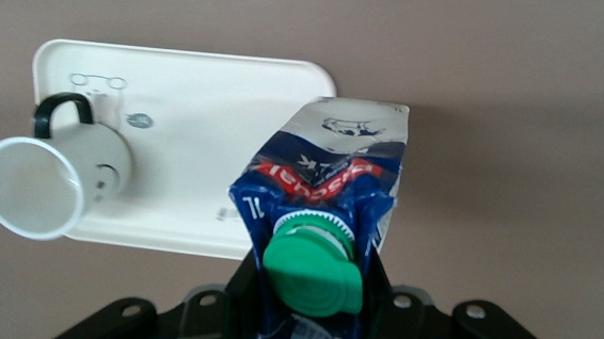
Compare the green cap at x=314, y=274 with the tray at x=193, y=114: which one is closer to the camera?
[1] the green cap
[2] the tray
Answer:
[1]
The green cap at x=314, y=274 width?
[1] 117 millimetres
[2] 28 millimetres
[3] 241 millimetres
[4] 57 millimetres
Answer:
[2]
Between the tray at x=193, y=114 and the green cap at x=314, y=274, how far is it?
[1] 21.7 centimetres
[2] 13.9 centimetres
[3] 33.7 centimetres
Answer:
[3]
